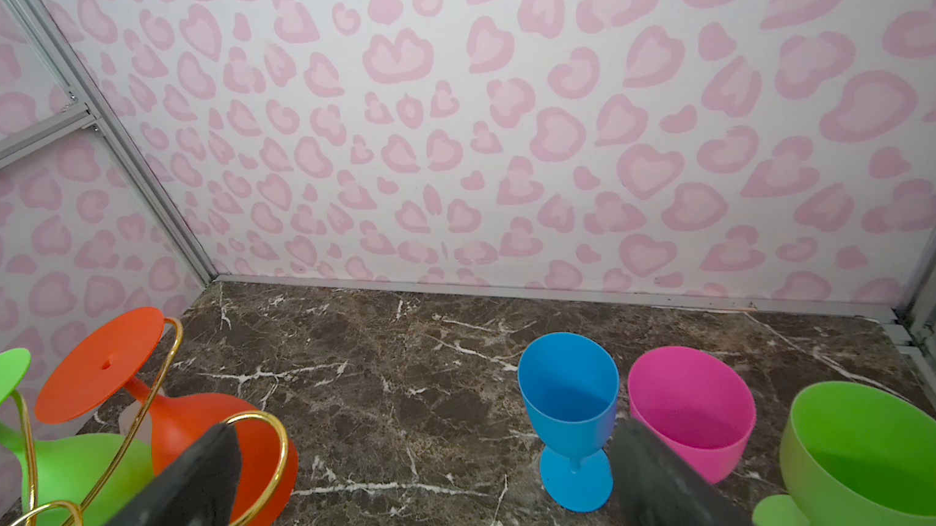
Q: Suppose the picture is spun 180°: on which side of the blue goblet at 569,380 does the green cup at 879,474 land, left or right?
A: Left.
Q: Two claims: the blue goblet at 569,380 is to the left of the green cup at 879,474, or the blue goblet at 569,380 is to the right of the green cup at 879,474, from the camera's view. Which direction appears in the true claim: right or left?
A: Left.
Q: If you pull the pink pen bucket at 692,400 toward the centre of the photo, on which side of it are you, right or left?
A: Left.
